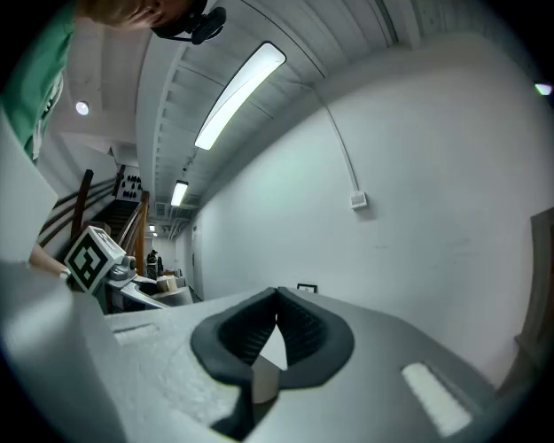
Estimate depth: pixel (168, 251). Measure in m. 5.13
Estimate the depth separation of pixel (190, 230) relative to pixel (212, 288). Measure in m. 1.66
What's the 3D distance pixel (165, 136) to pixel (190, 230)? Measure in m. 3.19
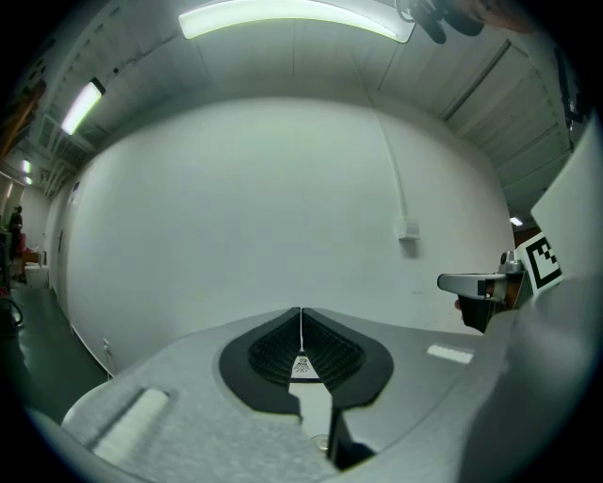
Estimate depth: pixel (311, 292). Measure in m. 0.48
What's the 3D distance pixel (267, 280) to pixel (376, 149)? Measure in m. 0.82
